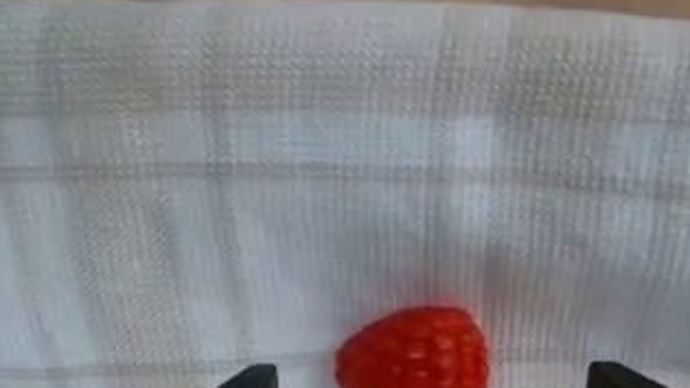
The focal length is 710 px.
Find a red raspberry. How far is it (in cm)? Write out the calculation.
Position in the image: (412, 360)
Endpoints: (336, 370), (487, 370)
Span in the image = 487 - 336 = 151 px
True span ≈ 2.8 cm
Distance from the camera = focal length * true span / span in the image = 710 * 2.8 / 151 = 13.2 cm
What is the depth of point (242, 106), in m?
0.118
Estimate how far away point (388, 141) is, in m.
0.120
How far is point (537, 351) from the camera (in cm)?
13.5
